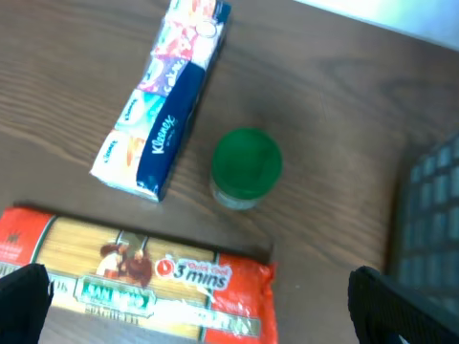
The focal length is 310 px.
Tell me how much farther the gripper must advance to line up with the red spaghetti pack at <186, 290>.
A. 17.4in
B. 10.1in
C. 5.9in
C

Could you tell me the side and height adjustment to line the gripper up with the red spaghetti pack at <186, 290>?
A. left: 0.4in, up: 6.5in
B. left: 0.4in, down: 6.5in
B

